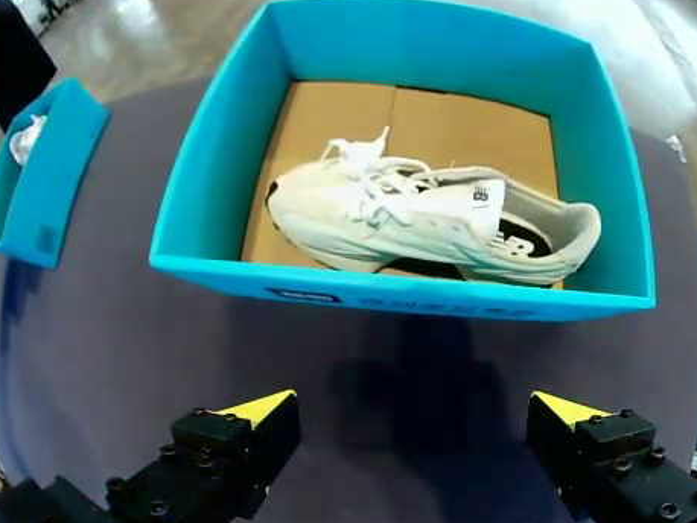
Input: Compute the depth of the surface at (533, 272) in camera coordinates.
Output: I'd estimate 0.219 meters.
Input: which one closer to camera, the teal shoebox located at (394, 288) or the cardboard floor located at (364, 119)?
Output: That's the teal shoebox.
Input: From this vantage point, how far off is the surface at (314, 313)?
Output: Roughly 0.319 meters.
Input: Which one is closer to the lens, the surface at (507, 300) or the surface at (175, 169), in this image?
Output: That's the surface at (507, 300).
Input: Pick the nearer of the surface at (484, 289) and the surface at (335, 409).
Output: The surface at (484, 289), by the look of it.
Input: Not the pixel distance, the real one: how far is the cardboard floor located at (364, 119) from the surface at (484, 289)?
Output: Somewhere around 0.275 meters.
